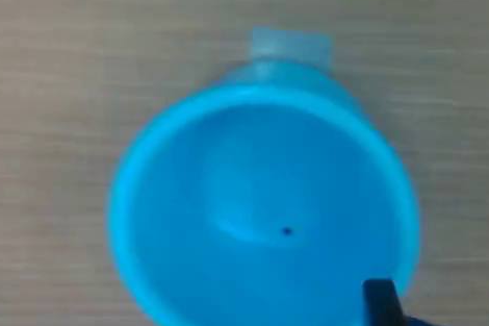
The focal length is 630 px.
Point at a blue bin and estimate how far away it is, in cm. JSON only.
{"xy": [262, 200], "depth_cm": 27.6}
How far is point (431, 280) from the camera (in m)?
0.29
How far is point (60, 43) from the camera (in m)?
0.26
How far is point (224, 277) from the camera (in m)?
0.25
